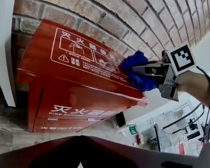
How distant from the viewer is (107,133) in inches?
31.51

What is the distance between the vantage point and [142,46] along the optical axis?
0.434 meters

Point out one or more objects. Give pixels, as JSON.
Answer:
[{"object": "white post", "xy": [2, 18]}]

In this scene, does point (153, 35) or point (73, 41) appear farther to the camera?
point (153, 35)

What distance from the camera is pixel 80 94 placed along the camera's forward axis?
0.170 meters

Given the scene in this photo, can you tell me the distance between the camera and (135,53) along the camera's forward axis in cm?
29.4

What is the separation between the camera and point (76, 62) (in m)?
0.163

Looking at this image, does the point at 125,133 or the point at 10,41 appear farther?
the point at 125,133

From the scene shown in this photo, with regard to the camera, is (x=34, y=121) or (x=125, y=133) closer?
(x=34, y=121)

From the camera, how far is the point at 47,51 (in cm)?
12.8

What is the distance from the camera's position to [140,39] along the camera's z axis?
0.403 meters

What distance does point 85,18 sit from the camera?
0.865 feet

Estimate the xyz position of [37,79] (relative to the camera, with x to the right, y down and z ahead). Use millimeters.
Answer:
(-91, -8, 102)

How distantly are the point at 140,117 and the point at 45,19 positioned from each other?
98.4 cm

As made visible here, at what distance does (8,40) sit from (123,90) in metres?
0.363

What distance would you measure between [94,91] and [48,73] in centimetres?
8.8

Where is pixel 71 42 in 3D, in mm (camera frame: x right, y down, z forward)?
(-72, -94, 187)

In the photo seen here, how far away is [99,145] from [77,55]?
163 millimetres
